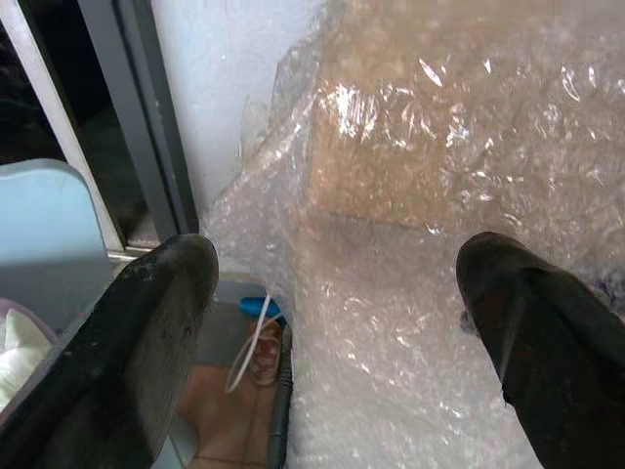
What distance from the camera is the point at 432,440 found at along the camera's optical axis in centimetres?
18.9

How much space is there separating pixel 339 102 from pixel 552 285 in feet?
0.254

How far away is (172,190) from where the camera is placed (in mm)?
739

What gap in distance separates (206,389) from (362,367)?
78.5 centimetres

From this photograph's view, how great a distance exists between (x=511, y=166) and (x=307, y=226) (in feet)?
0.221

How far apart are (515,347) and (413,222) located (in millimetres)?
57

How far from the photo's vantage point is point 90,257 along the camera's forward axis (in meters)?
0.441

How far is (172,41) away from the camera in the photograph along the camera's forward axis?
1.925 feet

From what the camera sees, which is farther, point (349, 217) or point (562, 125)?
point (349, 217)

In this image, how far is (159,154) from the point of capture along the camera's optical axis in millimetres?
683

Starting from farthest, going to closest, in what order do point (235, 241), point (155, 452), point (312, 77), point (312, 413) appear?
point (312, 413) > point (235, 241) > point (312, 77) > point (155, 452)

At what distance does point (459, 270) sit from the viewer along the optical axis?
105mm

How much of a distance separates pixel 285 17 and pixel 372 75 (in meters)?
0.496

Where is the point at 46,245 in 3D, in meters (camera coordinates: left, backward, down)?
(0.276, -0.406, 0.012)

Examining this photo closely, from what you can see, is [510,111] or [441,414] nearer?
[510,111]

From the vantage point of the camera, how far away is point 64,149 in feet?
2.744

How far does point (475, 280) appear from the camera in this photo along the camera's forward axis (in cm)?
9.4

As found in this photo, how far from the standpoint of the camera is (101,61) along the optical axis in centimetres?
56.8

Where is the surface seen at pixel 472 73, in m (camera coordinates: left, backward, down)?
(-0.043, -0.109, -0.044)

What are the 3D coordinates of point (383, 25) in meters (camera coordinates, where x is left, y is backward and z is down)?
(-0.020, -0.119, -0.062)

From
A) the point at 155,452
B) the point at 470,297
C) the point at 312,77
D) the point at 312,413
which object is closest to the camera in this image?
the point at 155,452

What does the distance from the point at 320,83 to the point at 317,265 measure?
6.4cm

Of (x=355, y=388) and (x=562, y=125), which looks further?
(x=355, y=388)
